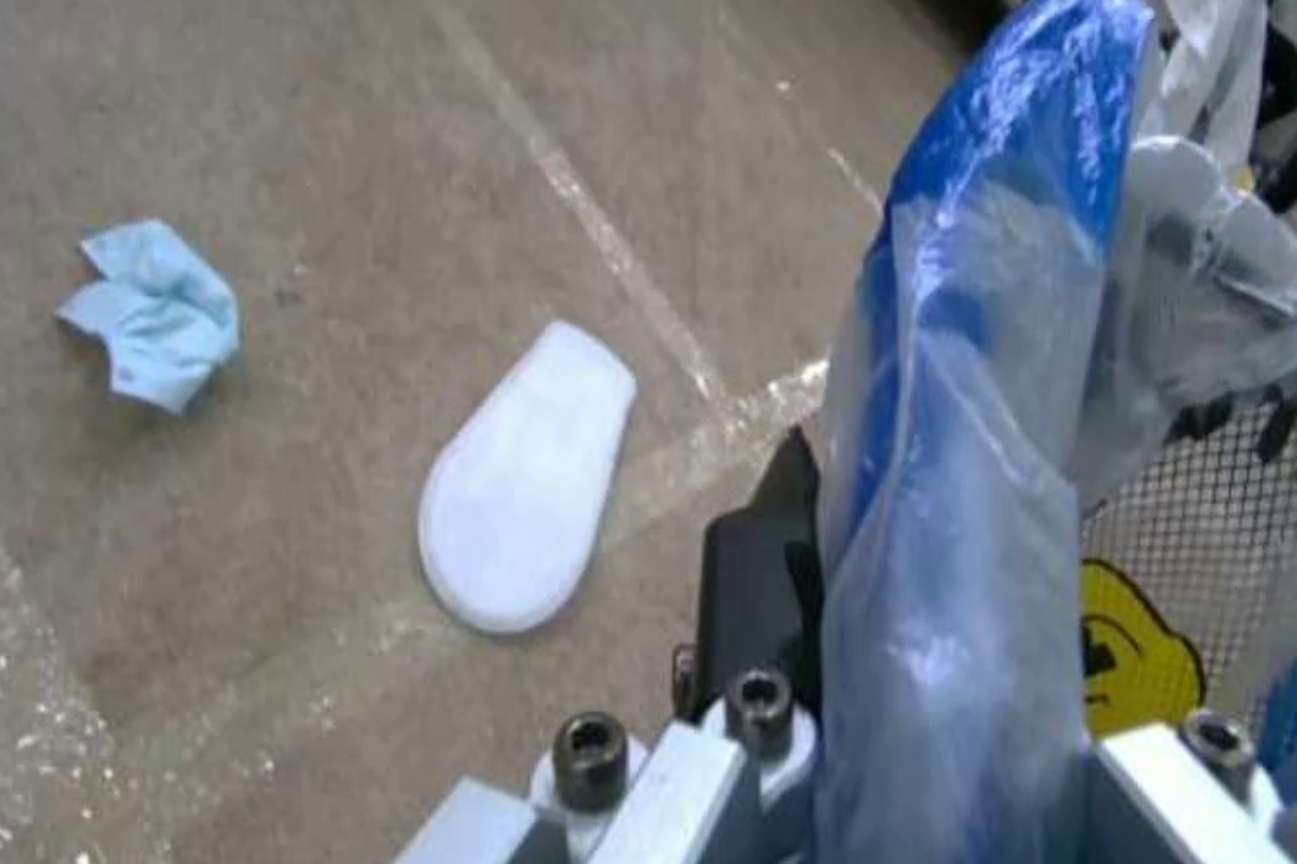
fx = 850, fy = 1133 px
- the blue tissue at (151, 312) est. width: 109mm
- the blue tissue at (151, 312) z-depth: 483mm
